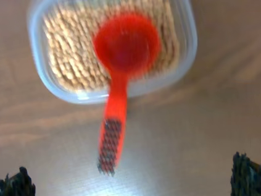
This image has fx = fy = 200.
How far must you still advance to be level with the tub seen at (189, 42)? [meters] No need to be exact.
About 0.13 m.

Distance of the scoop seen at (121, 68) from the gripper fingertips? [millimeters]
134 mm in a straight line.

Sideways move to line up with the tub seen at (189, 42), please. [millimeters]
About 61 mm to the right, I think.

